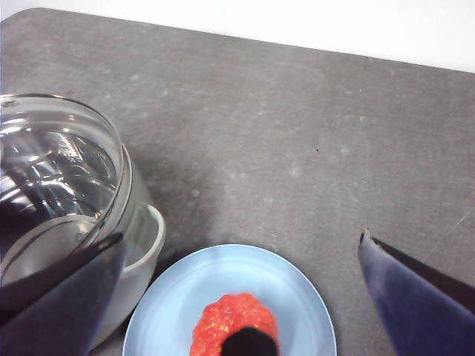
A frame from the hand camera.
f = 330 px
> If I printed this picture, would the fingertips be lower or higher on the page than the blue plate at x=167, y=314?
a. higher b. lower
a
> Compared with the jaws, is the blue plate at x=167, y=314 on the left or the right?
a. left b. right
a
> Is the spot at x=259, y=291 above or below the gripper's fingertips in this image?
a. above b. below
b
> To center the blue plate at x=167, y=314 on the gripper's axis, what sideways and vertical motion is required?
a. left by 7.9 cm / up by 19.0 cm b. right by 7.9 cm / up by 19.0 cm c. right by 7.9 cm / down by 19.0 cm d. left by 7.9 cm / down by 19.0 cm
d
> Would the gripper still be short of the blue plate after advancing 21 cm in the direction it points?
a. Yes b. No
b
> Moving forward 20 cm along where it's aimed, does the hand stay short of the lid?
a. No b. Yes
b
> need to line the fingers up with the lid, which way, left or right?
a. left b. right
a
